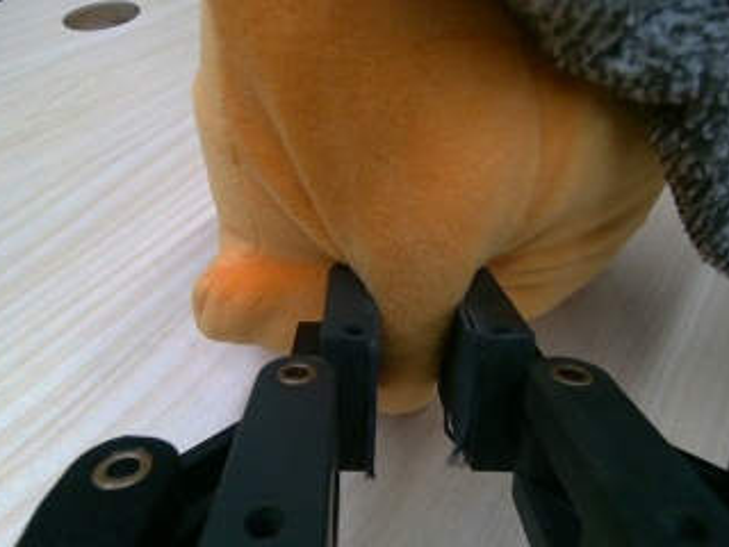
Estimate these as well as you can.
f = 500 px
[request] The spot at (117, 384) or the spot at (192, 486): which one is farther away from the camera? Tell me briefly.
[reply] Farther: the spot at (117, 384)
[request] What's the distance from my viewpoint to the spot at (623, 110) in cm? Answer in a sentence.
[reply] I'd estimate 8.0 centimeters.
[request] Need to know the nearer one: the spot at (445, 96) or the spot at (140, 429). Answer in a sentence.
[reply] The closer one is the spot at (445, 96).
[request] Of the spot at (30, 279) and the spot at (349, 345), which sits deeper in the scene? Tell me briefly.
[reply] The spot at (30, 279).
[request] Give an estimate of the distance between the spot at (349, 345) and the spot at (192, 486). Report lengths in cm. Answer in a sentence.
[reply] It comes to 2.8 centimeters.
[request] Estimate, in the real 3D scene, the distance from the spot at (117, 384) to the spot at (30, 279). Report lengths in cm. Tell me briefly.
[reply] 6.2 centimeters or so.
